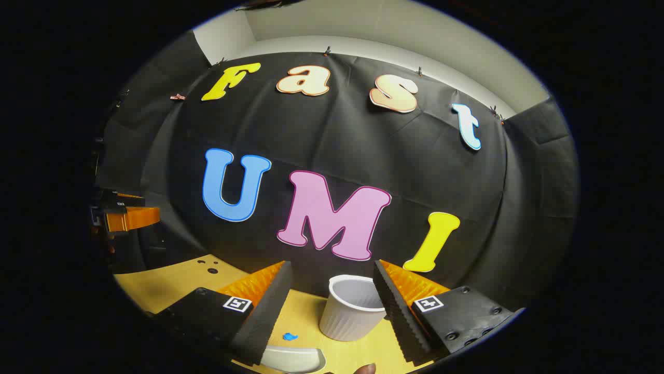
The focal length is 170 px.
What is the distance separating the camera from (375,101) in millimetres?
480

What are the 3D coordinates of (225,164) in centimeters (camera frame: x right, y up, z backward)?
(-40.9, 11.3, -52.8)

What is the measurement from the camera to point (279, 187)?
20.95 inches

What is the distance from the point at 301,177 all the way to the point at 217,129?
0.45 meters

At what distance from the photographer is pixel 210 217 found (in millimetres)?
540

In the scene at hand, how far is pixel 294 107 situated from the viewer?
503 mm

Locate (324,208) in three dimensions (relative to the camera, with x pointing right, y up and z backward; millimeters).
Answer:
(-25, -63, -522)

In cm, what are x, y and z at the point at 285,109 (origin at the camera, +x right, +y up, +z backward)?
(-16.8, 32.8, -50.5)

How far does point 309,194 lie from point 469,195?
620 millimetres

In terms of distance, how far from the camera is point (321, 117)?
50.1 cm

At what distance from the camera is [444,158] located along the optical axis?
0.49 m

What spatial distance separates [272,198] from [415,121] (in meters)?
0.58

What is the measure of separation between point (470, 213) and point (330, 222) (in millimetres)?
569

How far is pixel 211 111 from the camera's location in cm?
51.3

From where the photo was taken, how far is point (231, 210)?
541mm

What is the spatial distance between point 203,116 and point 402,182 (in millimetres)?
897

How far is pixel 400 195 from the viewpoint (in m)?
0.51

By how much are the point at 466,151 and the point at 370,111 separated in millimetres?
422
